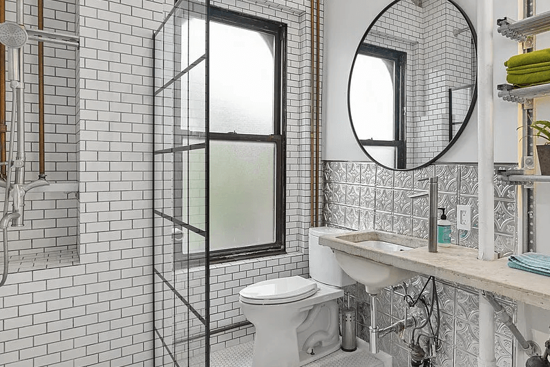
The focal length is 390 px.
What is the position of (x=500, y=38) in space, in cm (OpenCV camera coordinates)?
(102, -66, 165)

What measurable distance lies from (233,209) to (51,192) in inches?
41.6

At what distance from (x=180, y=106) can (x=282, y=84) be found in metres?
1.25

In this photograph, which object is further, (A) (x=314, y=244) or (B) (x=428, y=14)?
(A) (x=314, y=244)

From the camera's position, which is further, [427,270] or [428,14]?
[428,14]

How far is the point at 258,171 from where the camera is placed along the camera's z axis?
291 centimetres

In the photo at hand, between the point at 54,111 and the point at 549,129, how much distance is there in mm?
2511

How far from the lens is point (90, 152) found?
2.22 metres

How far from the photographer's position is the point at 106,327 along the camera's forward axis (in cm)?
227

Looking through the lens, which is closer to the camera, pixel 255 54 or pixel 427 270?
pixel 427 270

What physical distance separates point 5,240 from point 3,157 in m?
0.49

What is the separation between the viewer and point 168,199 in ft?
6.86

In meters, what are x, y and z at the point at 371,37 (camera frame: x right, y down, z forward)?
(0.63, -0.94, 2.45)

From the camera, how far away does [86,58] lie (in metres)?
2.21

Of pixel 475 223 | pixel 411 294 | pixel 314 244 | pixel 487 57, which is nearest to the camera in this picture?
pixel 487 57

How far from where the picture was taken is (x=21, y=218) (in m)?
1.94

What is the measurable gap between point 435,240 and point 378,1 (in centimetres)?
158

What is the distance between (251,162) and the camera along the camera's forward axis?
9.47 ft

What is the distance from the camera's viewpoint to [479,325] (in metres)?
1.68

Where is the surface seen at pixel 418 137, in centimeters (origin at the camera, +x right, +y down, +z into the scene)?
(82, -26, 214)

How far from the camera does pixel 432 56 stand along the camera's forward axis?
6.74ft

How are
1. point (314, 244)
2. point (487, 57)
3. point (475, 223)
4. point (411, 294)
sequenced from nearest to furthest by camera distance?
point (487, 57) → point (475, 223) → point (411, 294) → point (314, 244)

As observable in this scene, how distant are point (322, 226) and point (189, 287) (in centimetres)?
139
